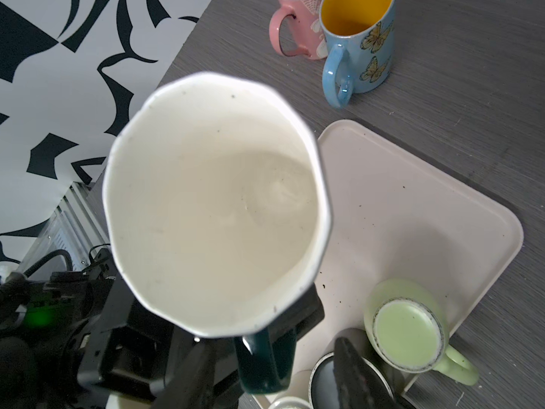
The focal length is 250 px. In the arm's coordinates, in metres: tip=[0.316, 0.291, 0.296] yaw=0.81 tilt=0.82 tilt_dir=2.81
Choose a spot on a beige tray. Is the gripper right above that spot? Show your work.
Beige tray: at (417, 227)
Going straight down, the gripper lands at: (300, 330)
Gap right in the image ≈ 0.084 m
Gap up in the image ≈ 0.080 m
Image right, in the arm's axes = (cos(yaw), sin(yaw)) = (cos(0.81), sin(0.81)) = (0.689, 0.724)
Image up, in the arm's axes = (-sin(yaw), cos(yaw)) = (-0.724, 0.689)
Move = gap right × image right + gap up × image up = 0.084 × (0.689, 0.724) + 0.080 × (-0.724, 0.689) = (0.000, 0.116) m
Target = tip + move = (0.316, 0.291) + (0.000, 0.116) = (0.316, 0.407) m
Distance to move = √(0.000² + 0.116²) = 0.116 m
Lined up (within 0.02 m)? 0.116 ≥ 0.02, so no
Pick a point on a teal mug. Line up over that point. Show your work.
Teal mug: at (356, 6)
Going straight down, the gripper lands at: (300, 330)
Gap right in the image ≈ 0.042 m
Gap up in the image ≈ 0.341 m
Image right, in the arm's axes = (cos(yaw), sin(yaw)) = (cos(0.81), sin(0.81)) = (0.689, 0.724)
Image up, in the arm's axes = (-sin(yaw), cos(yaw)) = (-0.724, 0.689)
Move = gap right × image right + gap up × image up = 0.042 × (0.689, 0.724) + 0.341 × (-0.724, 0.689) = (-0.218, 0.265) m
Target = tip + move = (0.316, 0.291) + (-0.218, 0.265) = (0.098, 0.556) m
Distance to move = √((-0.218)² + 0.265²) = 0.343 m
Lined up to begin with (within 0.02 m)? 0.343 ≥ 0.02, so no
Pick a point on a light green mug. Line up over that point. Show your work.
Light green mug: at (407, 329)
Going straight down, the gripper lands at: (300, 330)
Gap right in the image ≈ 0.053 m
Gap up in the image ≈ -0.020 m
Image right, in the arm's axes = (cos(yaw), sin(yaw)) = (cos(0.81), sin(0.81)) = (0.689, 0.724)
Image up, in the arm's axes = (-sin(yaw), cos(yaw)) = (-0.724, 0.689)
Move = gap right × image right + gap up × image up = 0.053 × (0.689, 0.724) + (-0.020) × (-0.724, 0.689) = (0.051, 0.025) m
Target = tip + move = (0.316, 0.291) + (0.051, 0.025) = (0.367, 0.316) m
Distance to move = √(0.051² + 0.025²) = 0.057 m
Lined up to begin with (within 0.02 m)? 0.057 ≥ 0.02, so no
